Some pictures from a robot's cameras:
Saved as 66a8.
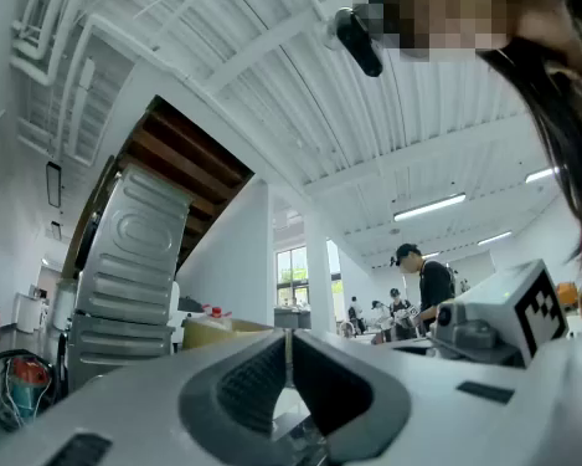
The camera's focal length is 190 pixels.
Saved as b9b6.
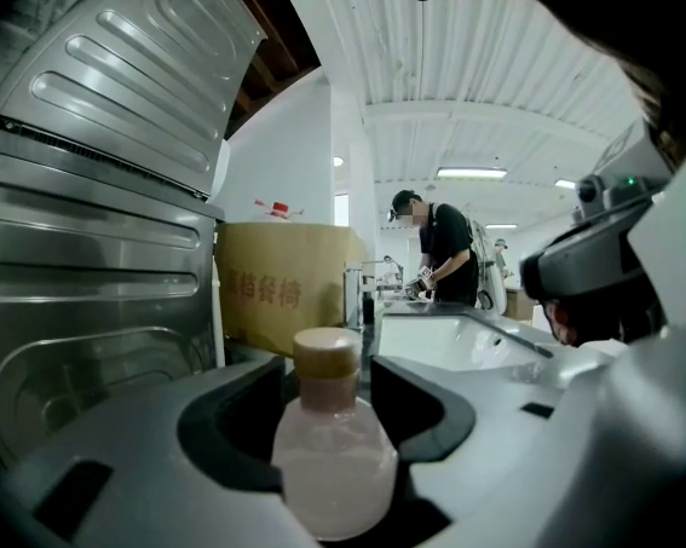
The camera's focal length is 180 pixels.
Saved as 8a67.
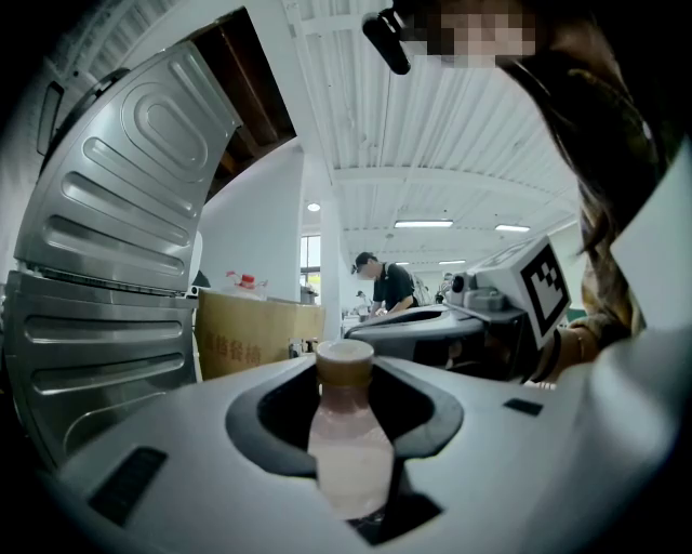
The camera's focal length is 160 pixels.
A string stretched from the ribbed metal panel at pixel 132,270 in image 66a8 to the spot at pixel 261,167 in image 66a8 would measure 1.48 metres.
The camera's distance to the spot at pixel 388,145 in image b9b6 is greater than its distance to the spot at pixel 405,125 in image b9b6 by 0.45 metres.
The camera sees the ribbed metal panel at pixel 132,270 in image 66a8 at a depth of 0.75 metres.
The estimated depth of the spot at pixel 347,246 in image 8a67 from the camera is 4.28 metres.
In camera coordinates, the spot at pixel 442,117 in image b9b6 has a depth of 1.51 metres.
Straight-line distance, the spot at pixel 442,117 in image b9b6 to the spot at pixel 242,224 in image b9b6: 2.32 metres.
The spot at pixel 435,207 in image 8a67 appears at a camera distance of 2.82 metres.
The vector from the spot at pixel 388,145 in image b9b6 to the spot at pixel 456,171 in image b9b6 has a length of 1.11 metres.
